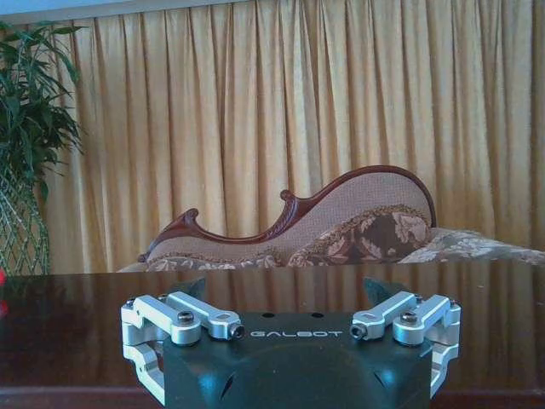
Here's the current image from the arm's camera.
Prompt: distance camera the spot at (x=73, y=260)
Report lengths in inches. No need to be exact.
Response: 102 in

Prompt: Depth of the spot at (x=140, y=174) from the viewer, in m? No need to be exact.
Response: 2.52 m

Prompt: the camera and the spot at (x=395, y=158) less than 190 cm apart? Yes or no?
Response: no

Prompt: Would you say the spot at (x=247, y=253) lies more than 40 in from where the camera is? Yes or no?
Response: yes

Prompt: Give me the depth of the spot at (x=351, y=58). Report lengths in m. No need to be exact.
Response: 2.38 m

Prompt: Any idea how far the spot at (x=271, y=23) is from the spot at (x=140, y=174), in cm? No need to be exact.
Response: 147 cm

